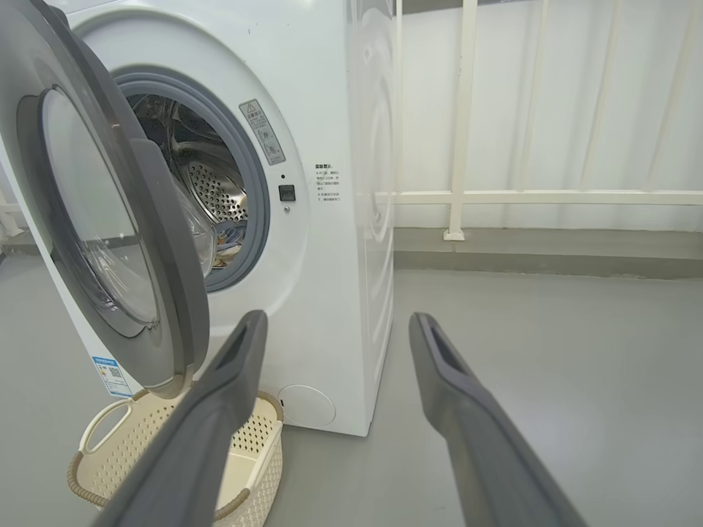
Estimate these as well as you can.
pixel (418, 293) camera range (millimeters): 1158
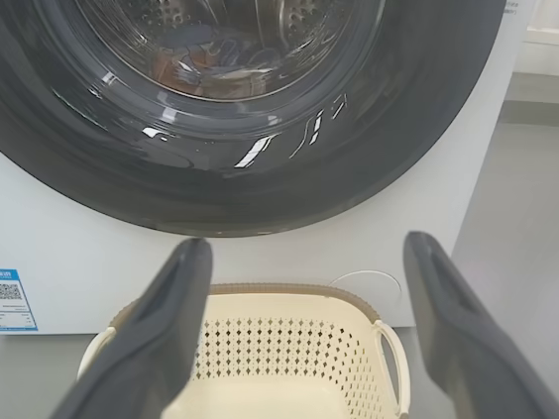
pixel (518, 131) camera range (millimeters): 1280
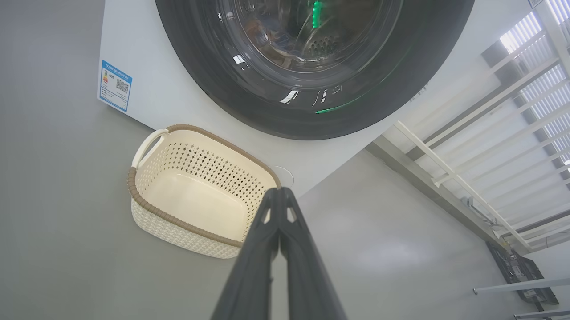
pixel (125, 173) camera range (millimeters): 464
